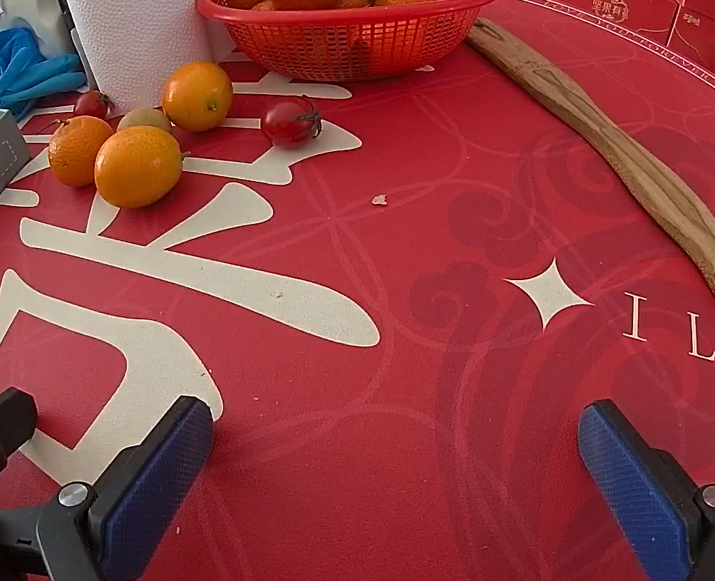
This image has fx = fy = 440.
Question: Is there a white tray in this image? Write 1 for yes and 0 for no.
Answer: 0

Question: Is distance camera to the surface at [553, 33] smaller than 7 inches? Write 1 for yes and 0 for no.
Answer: 0

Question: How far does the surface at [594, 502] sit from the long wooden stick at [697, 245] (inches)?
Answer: 4 inches

